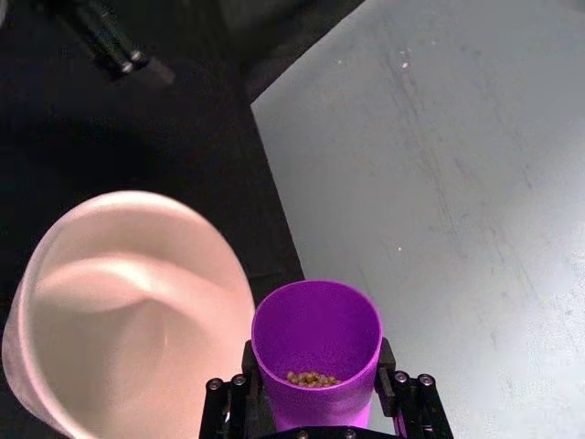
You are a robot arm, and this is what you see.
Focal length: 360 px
Input: How much distance lies between point <478, 109> and the bowl @ <111, 303>, point to point?
[A] 29.1 cm
[B] 13.4 cm
[C] 63.2 cm
[D] 6.2 cm
Output: [C]
Input: Is point <451, 46> at less than 100 cm from the camera?
[A] No
[B] Yes
Output: [B]
Input: How do the cup @ <317, 330> and the bowl @ <111, 303> compare, which is closer to the camera?
[A] the cup
[B] the bowl
Output: [A]
Input: Camera-to-point <478, 109> range?
[A] 30.5 cm
[B] 61.5 cm
[C] 43.3 cm
[D] 21.5 cm
Output: [B]
